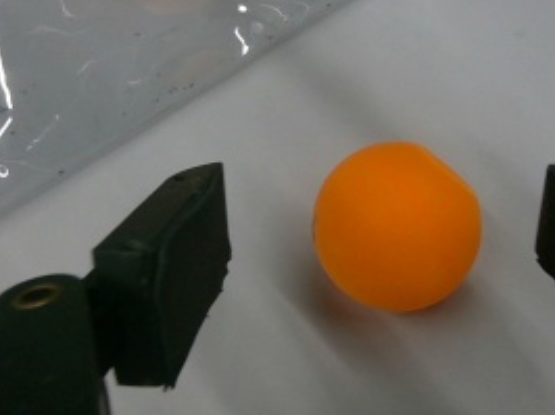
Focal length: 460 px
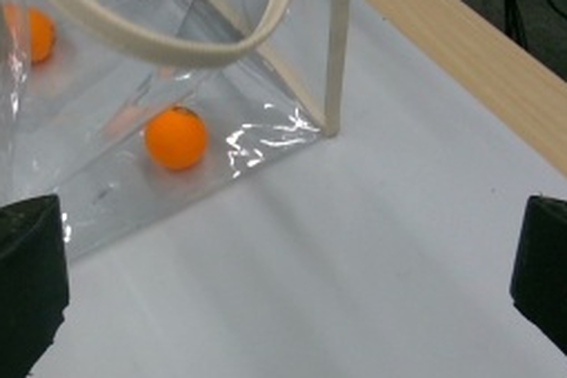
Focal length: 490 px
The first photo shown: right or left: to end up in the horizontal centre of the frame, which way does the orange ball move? left
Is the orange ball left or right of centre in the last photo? left
